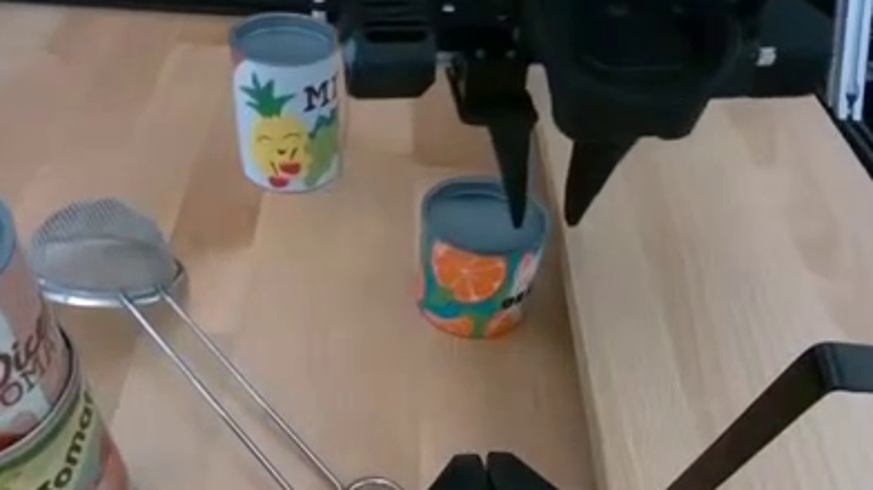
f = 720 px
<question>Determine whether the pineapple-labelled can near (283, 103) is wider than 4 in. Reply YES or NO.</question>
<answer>NO.</answer>
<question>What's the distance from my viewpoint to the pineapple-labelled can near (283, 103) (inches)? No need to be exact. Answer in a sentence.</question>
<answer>In camera coordinates, the pineapple-labelled can near (283, 103) has a depth of 16 in.</answer>
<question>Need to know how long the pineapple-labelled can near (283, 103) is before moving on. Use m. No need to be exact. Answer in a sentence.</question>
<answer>The longest visible dimension of the pineapple-labelled can near (283, 103) is 0.10 m.</answer>
